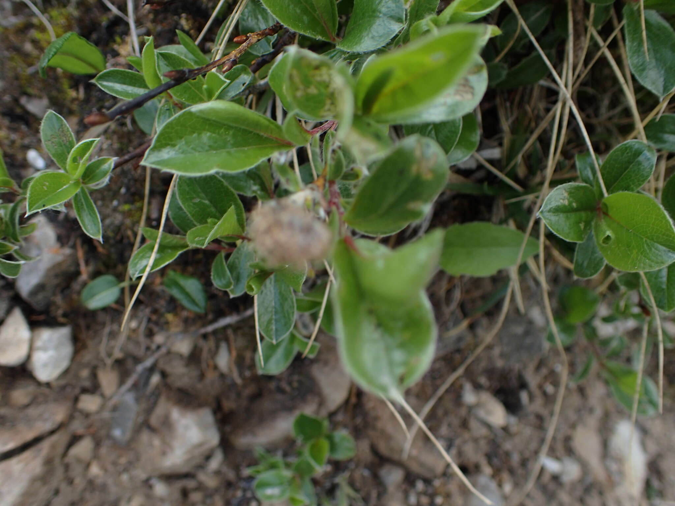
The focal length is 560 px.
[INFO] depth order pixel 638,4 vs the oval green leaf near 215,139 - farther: Pixel 638,4.
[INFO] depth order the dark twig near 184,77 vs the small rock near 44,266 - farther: The small rock.
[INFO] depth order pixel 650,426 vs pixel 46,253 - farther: Pixel 650,426.
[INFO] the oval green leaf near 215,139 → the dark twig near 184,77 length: 0.024 m.
